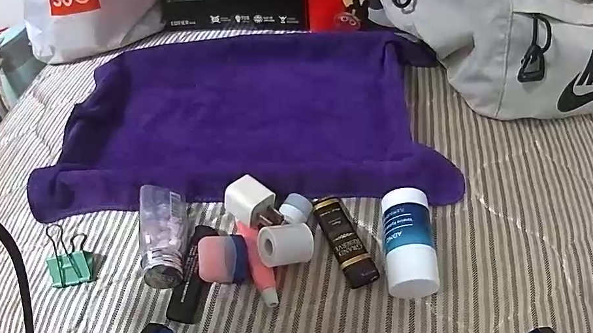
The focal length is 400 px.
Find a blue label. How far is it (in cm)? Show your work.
Position in the image: (405, 223)
Opposite edges: (383, 230), (429, 222)
Size in pixels = sqrt((429 - 383)^2 + (230 - 222)^2) = 47 px
Actual size ≈ 3.3 cm
Depth = focal length * actual size / size in pixels = 400 * 3.3 / 47 = 28.1 cm
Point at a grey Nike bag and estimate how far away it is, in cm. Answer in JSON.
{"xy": [535, 29], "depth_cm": 30.9}
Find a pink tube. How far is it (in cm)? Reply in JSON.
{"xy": [263, 276], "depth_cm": 27.8}
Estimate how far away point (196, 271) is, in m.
0.28
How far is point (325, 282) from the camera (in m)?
0.29
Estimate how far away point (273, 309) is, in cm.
27.6
